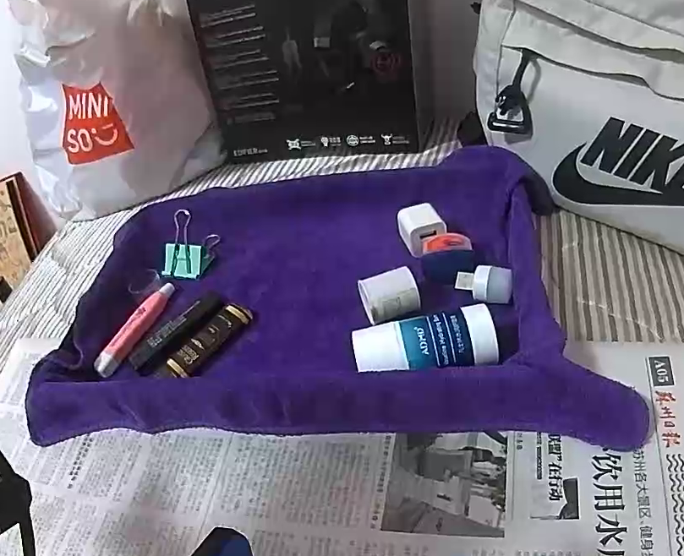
Question: How much farther off is the spot at pixel (168,141) than the spot at pixel (211,432)? [centimeters]
Answer: 21.1

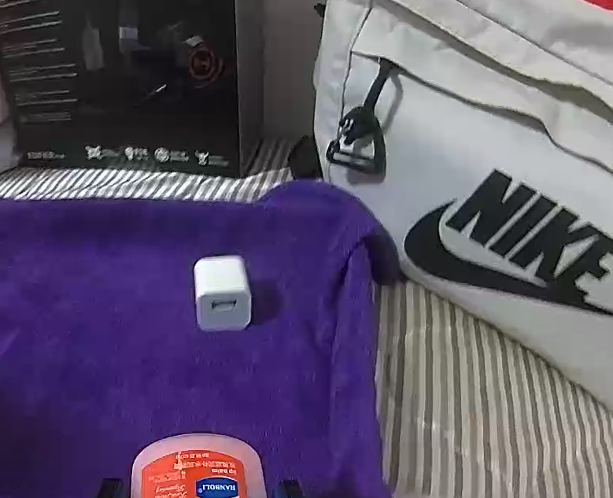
Question: How much farther off is the spot at pixel (381,34) than the spot at pixel (193,488)? [centimeters]
Answer: 16.1

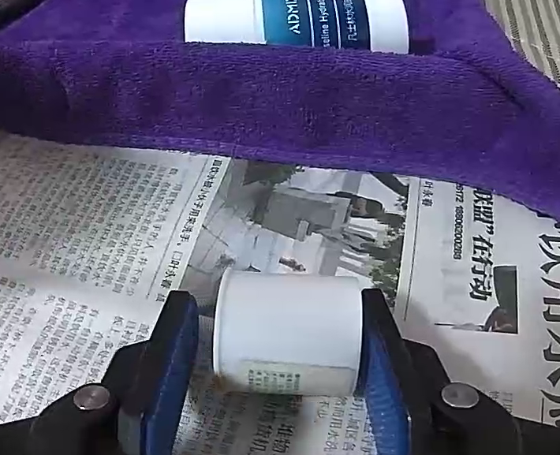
Question: How much farther off is the spot at pixel (55,21) than the spot at pixel (116,309)? [centimeters]
Answer: 8.4

